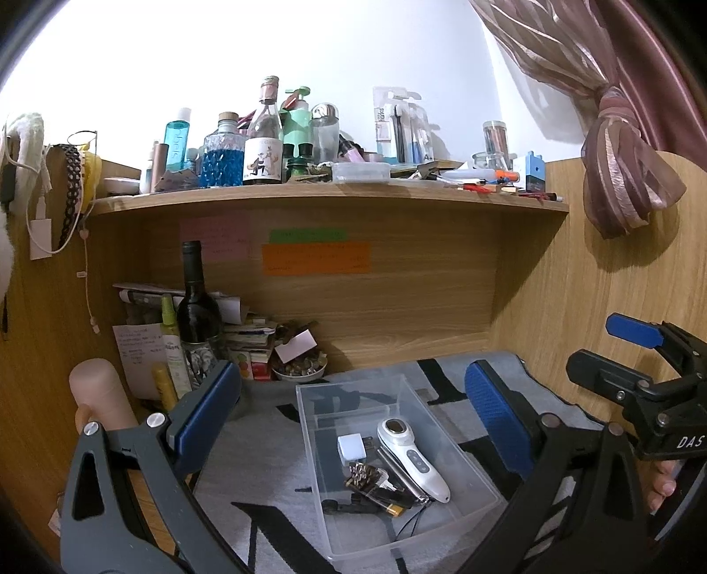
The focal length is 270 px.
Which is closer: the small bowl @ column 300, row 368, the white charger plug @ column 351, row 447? white charger plug
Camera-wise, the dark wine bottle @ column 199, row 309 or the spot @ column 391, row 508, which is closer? spot @ column 391, row 508
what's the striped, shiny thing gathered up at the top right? it's a curtain that's been tied back.
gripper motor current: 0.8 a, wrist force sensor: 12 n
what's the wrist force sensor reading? the wrist force sensor reads 12 n.
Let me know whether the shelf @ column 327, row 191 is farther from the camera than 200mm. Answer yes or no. yes
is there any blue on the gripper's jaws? yes, the jaws have blue pads on them.
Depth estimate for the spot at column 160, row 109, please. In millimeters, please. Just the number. 388
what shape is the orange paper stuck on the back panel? a wide rectangle
